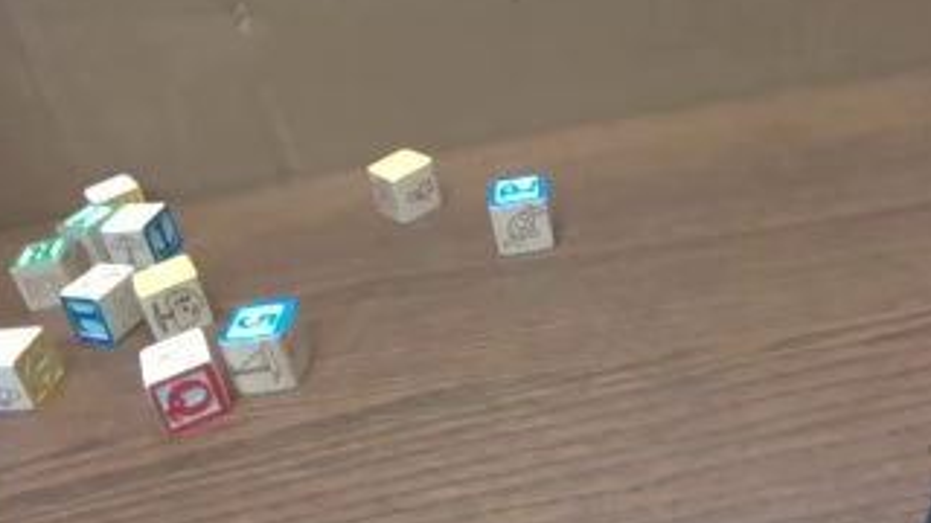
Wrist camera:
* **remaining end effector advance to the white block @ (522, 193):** 36 cm
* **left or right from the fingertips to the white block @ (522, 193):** Right
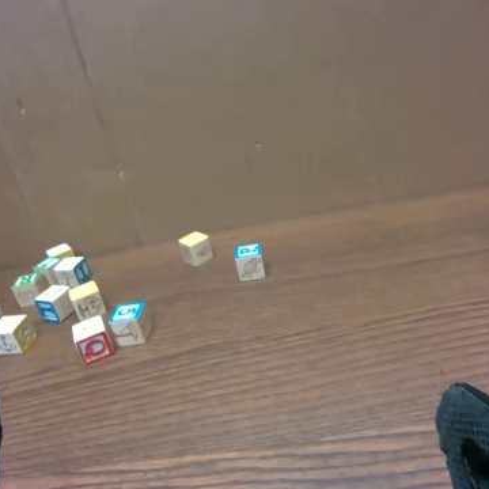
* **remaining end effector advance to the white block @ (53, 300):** 34 cm
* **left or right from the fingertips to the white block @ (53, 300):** Left
